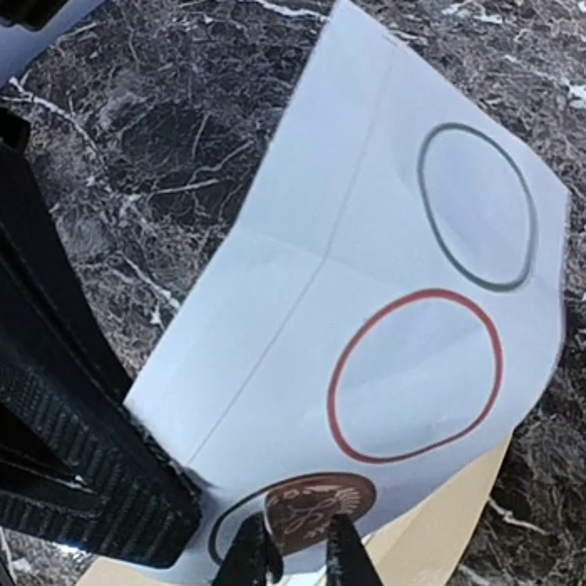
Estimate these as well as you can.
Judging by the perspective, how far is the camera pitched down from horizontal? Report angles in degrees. Around 64 deg.
